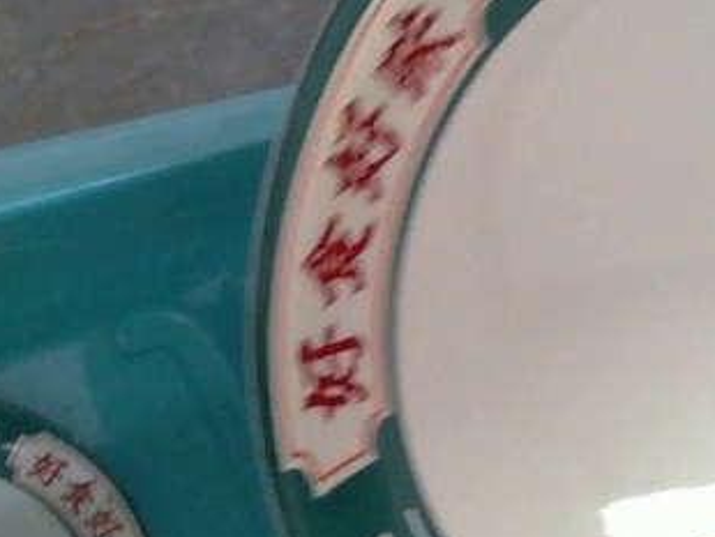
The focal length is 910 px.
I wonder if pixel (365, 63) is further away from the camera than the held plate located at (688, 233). no
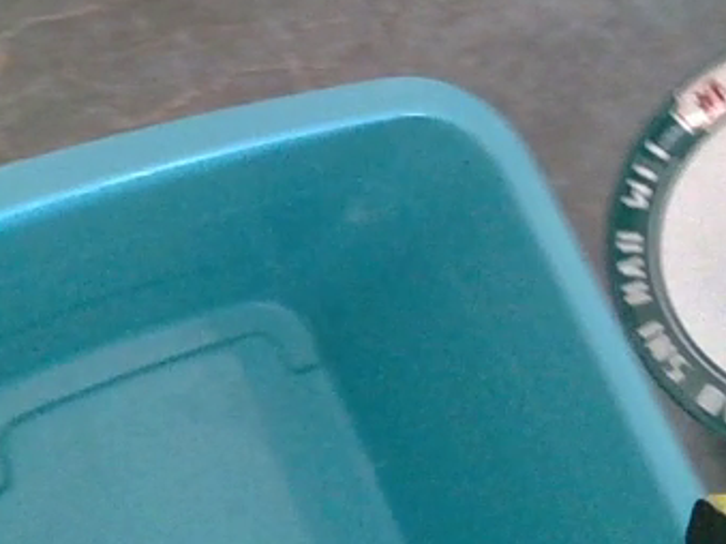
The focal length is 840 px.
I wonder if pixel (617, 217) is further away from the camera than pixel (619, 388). yes
